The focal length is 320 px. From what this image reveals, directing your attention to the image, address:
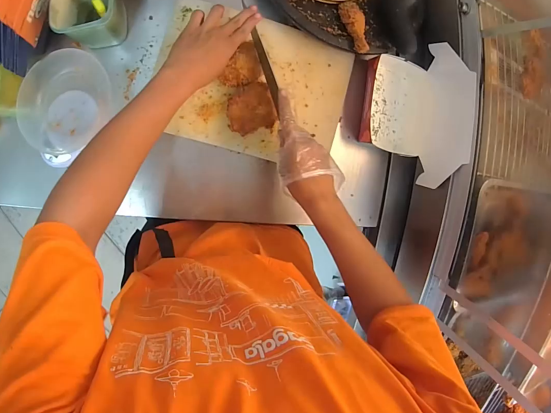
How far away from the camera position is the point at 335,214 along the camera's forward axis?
1.450ft

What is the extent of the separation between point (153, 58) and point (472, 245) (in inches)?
25.59

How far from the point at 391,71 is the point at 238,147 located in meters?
0.360

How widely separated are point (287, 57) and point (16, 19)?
0.450 m

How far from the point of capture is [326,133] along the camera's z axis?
22.56 inches

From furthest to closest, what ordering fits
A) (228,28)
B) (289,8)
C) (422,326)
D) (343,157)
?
(343,157)
(289,8)
(228,28)
(422,326)

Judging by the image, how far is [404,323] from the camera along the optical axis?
0.356 meters

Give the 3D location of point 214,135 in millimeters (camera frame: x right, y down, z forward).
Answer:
(-103, -122, 525)

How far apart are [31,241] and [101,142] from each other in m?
0.133

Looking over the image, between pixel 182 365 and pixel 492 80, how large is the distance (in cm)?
63.3

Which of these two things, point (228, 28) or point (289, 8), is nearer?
point (228, 28)

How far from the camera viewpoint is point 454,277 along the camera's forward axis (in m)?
0.508

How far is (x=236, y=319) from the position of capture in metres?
0.317

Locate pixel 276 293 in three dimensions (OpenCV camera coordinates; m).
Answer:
(0.003, 0.108, 0.384)

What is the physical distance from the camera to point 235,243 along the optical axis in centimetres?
51.1

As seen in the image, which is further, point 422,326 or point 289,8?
point 289,8

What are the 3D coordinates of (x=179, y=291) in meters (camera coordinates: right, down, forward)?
(-0.124, 0.113, 0.391)

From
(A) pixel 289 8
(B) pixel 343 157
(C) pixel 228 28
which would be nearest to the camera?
(C) pixel 228 28

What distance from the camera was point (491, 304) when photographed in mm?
511

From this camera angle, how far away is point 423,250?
58.1 cm

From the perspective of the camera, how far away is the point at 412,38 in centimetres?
49.5

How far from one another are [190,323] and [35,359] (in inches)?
6.77

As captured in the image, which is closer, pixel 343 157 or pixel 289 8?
pixel 289 8
